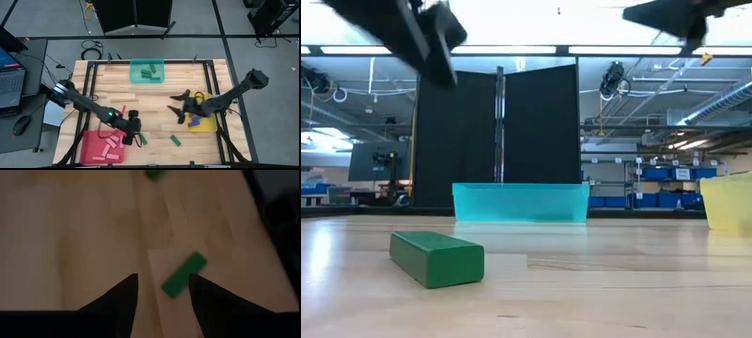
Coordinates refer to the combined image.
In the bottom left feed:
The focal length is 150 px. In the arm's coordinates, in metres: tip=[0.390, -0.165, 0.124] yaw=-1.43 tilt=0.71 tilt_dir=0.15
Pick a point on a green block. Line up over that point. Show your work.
Green block: pixel (183, 275)
Spot straight below the gripper: (158, 297)
Error right in the image ≈ 0.035 m
Error up in the image ≈ 0.028 m
Image right, in the arm's axes = (cos(yaw), sin(yaw)) = (cos(-1.43), sin(-1.43)) = (0.140, -0.990)
Image up, in the arm's axes = (-sin(yaw), cos(yaw)) = (0.990, 0.140)
Move = error right × image right + error up × image up = 0.035 × (0.140, -0.990) + 0.028 × (0.990, 0.140) = (0.033, -0.031) m
Target = tip + move = (0.390, -0.165) + (0.033, -0.031) = (0.423, -0.196) m
Length of the move = √(0.033² + (-0.031)²) = 0.045 m
Lined up to begin with (within 0.02 m)? 0.045 ≥ 0.02, so no
